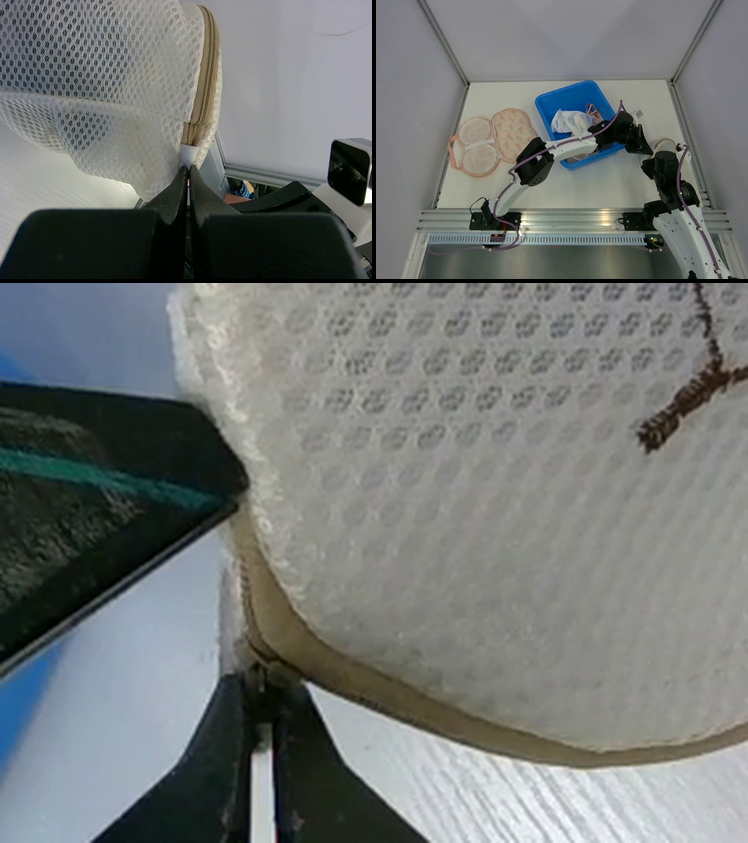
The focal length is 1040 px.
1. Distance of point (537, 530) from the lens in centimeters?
It's 13.5 centimeters away.
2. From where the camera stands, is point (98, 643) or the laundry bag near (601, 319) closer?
The laundry bag near (601, 319), it seems.
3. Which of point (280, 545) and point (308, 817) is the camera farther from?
Point (280, 545) is farther.
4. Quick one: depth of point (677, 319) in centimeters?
Somewhere near 13.5 centimeters.
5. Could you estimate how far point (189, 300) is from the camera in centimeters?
Looks like 11.3 centimeters.
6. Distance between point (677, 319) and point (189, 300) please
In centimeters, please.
Somewhere around 6.3 centimeters.
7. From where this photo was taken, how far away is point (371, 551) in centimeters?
About 12.5 centimeters from the camera.
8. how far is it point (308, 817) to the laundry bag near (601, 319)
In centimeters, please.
Just about 7.2 centimeters.
